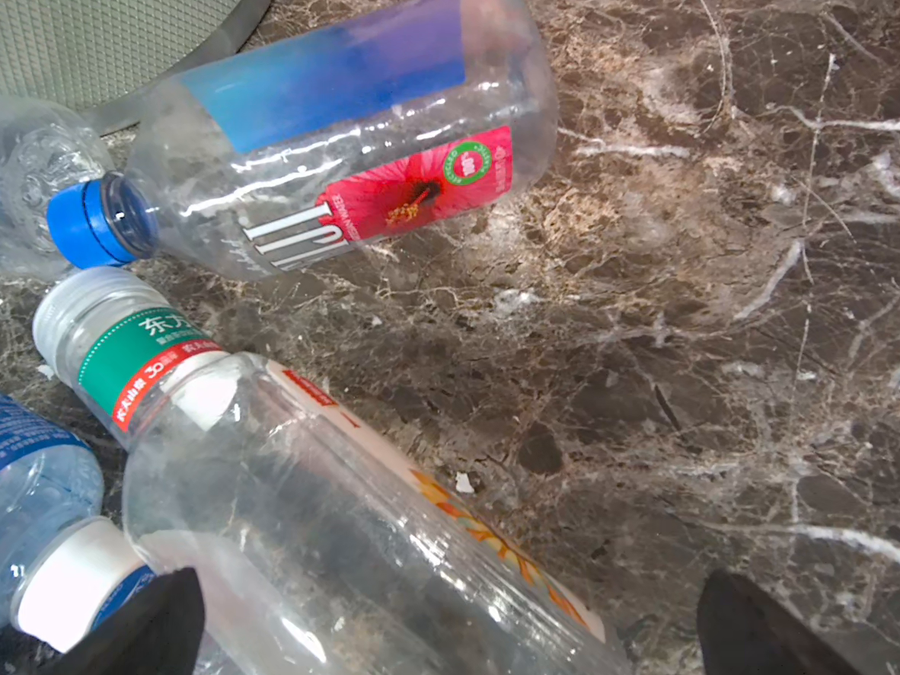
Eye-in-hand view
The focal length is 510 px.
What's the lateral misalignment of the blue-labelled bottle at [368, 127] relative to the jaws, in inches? That's 0.9 inches to the left.
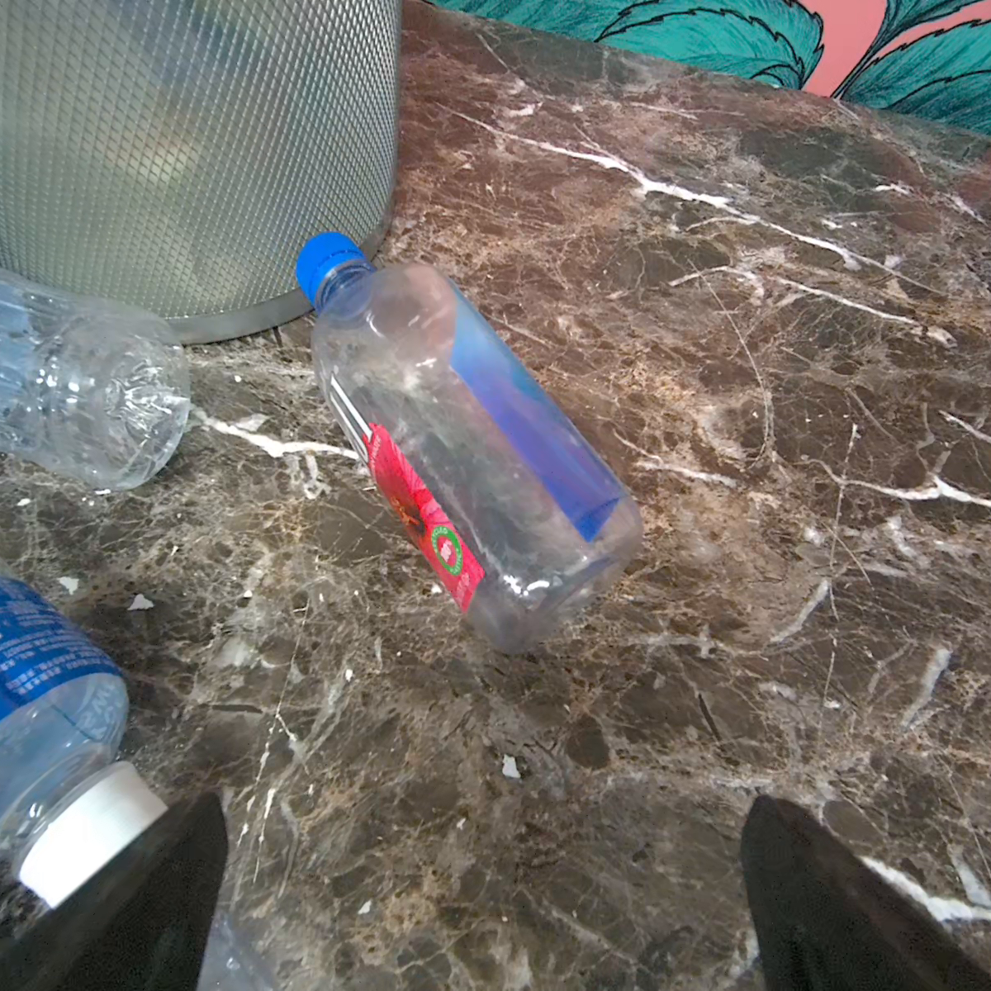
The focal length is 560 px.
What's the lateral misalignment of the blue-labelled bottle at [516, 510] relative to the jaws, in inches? That's 0.5 inches to the right.
